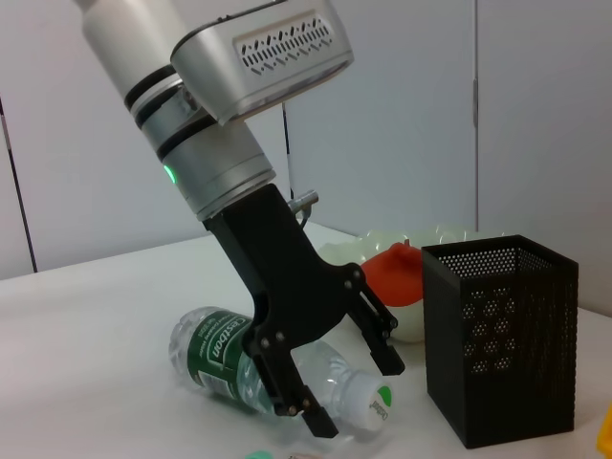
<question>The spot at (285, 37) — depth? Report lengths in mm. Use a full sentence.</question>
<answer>The estimated depth of the spot at (285, 37) from the camera is 259 mm.</answer>
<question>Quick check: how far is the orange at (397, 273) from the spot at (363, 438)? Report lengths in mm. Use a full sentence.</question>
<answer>The straight-line distance between the orange at (397, 273) and the spot at (363, 438) is 165 mm.</answer>
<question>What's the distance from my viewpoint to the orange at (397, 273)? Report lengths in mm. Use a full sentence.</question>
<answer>The orange at (397, 273) has a depth from the camera of 502 mm.</answer>
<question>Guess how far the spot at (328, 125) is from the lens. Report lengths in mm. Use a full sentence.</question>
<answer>Relative to the camera, the spot at (328, 125) sits at a depth of 849 mm.</answer>
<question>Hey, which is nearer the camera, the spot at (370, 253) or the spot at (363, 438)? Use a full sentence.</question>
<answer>Out of the spot at (370, 253) and the spot at (363, 438), closest to the camera is the spot at (363, 438).</answer>
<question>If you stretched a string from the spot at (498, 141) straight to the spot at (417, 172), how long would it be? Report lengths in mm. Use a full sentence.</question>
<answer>A straight line from the spot at (498, 141) to the spot at (417, 172) would be 130 mm long.</answer>
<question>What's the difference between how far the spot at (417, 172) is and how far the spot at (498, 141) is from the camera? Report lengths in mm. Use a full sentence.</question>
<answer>The spot at (417, 172) is farther from the camera than the spot at (498, 141) by 113 mm.</answer>
